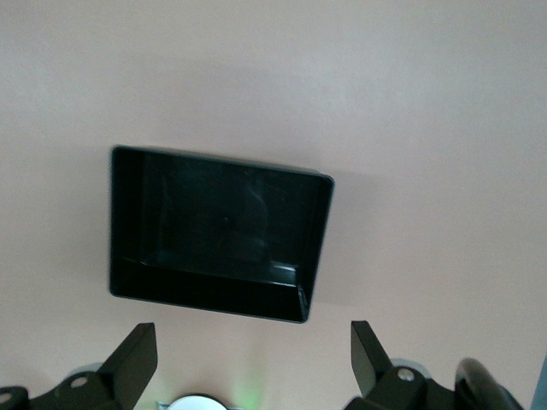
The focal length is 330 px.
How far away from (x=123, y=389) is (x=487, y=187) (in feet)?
2.02

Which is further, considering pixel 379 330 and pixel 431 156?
pixel 379 330

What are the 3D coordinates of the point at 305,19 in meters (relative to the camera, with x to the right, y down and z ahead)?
(0.046, -0.289, 0.507)

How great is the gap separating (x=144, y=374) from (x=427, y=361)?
670mm

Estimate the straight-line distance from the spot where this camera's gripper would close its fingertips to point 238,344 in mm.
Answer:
543

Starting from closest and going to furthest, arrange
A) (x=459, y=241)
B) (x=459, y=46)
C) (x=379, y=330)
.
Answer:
(x=459, y=46) < (x=459, y=241) < (x=379, y=330)

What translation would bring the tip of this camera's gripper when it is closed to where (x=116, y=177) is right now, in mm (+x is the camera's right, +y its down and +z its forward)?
(-226, -103, 327)

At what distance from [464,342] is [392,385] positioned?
66.6 cm

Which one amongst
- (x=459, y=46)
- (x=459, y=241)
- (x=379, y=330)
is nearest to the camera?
(x=459, y=46)

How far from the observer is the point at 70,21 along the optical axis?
0.52 meters

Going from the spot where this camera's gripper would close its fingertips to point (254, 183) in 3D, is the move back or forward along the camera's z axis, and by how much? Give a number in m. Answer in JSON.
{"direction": "forward", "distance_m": 0.410}

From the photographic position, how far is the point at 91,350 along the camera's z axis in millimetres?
672

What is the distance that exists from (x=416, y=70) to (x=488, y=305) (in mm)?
449

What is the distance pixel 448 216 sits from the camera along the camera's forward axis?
0.58 meters

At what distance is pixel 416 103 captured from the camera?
0.53m

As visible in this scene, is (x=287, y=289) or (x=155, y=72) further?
(x=287, y=289)

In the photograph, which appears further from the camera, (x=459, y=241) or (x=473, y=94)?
(x=459, y=241)

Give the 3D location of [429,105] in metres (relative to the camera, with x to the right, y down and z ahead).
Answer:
(0.249, -0.163, 0.532)

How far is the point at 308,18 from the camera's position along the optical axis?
1.663 ft

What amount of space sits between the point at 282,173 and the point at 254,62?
18.4 centimetres

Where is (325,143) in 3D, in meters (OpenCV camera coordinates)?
(0.083, -0.106, 0.553)

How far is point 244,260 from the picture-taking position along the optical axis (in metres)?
0.61

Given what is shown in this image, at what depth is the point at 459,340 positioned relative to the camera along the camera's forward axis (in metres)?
0.64

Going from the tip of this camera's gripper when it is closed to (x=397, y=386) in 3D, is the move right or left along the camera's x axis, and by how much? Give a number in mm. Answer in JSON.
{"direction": "right", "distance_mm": 47}

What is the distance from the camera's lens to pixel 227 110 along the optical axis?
0.55m

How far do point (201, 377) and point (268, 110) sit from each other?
548 millimetres

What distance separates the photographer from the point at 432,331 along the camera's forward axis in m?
0.63
